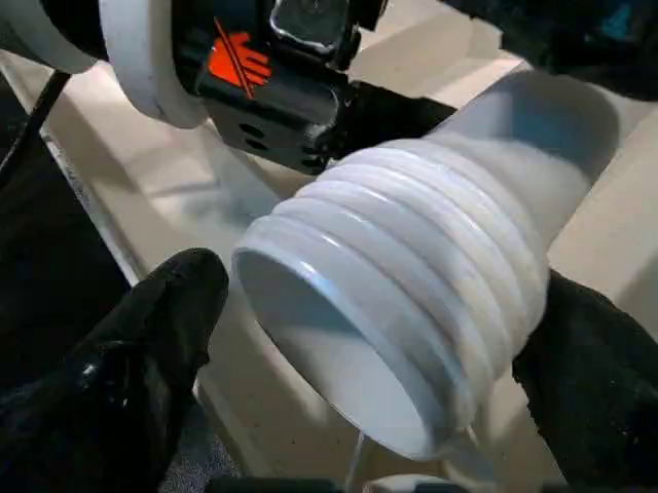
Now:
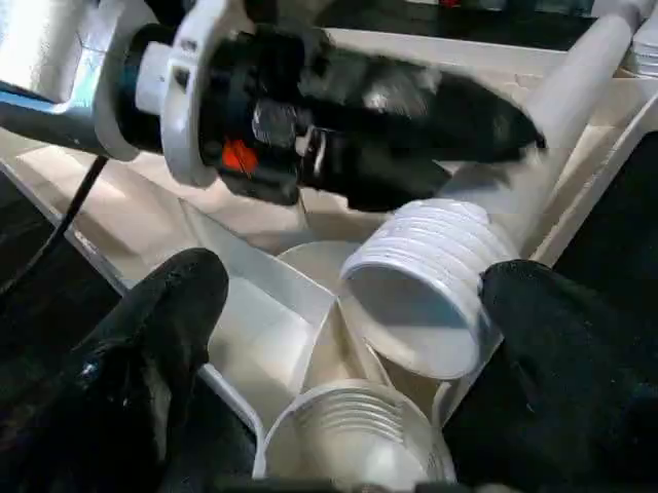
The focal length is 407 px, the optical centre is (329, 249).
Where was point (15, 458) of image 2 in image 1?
on the gripper
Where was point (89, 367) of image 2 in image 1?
on the gripper
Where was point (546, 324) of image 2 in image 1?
on the gripper
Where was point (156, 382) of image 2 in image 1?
on the gripper
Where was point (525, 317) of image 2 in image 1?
on the gripper
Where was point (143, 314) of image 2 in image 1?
on the gripper
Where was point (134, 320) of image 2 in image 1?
on the gripper
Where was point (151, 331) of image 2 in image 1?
on the gripper
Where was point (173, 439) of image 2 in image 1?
on the gripper
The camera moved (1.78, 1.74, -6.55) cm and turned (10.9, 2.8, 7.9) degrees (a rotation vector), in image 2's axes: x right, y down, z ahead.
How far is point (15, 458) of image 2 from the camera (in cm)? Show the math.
Same point in image 1: it moves with the camera, so can't triangulate
Depth by eye: about 4.9 cm
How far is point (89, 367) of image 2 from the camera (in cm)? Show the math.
Same point in image 1: it moves with the camera, so can't triangulate
Depth by eye: about 5.8 cm
